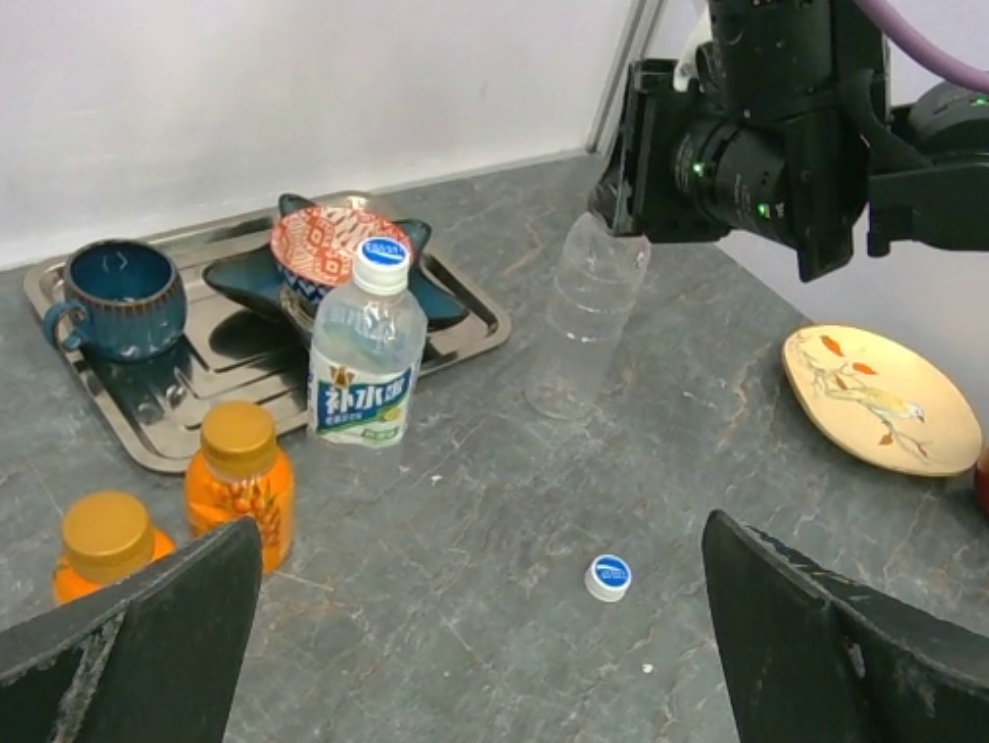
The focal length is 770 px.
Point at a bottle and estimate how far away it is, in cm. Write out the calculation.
Pixel: (600, 275)
Edges: (549, 307), (621, 334)
Apparent span = sqrt((621 - 549)^2 + (334 - 307)^2) = 77 px
Physical span ≈ 5.9 cm
Depth = focal length * physical span / apparent span = 770 * 5.9 / 77 = 59.0 cm
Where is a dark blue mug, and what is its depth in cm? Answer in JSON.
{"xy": [124, 304], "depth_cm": 54.3}
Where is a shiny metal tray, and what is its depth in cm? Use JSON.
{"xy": [234, 353], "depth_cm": 62.1}
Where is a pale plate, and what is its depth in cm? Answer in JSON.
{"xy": [882, 402], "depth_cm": 75.3}
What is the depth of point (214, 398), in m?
0.584
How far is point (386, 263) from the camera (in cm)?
41.8
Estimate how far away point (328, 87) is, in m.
0.735
